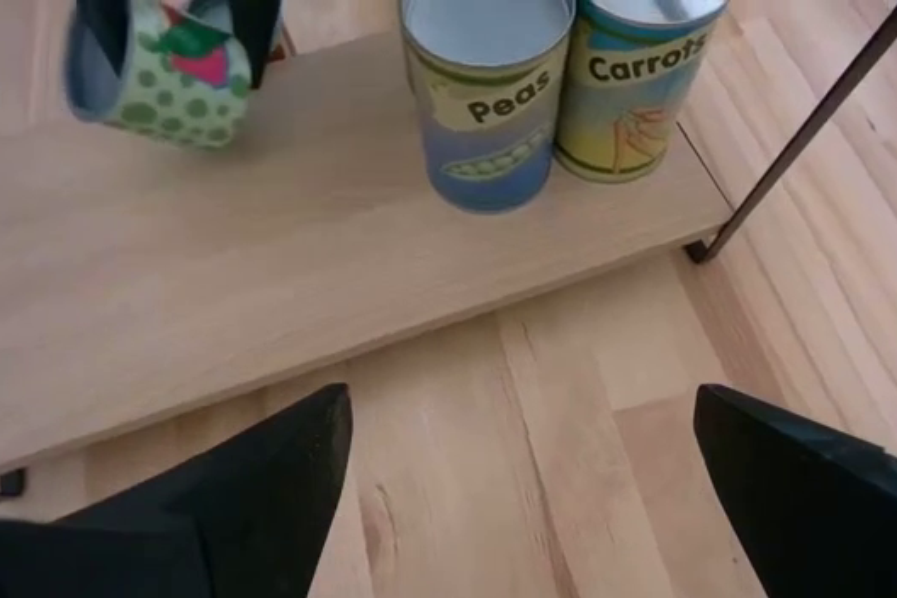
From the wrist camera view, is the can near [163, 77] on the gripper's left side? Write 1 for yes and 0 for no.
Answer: 1
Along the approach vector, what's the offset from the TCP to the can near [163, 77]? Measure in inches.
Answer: Counting only the direction the gripper points, the can near [163, 77] is ahead of the jaw tips by 6.4 inches.
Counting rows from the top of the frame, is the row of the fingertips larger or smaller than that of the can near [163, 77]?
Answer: The row number is larger for the fingertips.
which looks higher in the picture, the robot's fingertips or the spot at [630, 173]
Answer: In the picture, the spot at [630, 173] appears higher than the robot's fingertips.
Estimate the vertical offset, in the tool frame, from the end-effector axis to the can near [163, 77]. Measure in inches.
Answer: The TCP, moving up or down in the gripper's own frame to center on the can near [163, 77], needs to go 2.6 inches up.
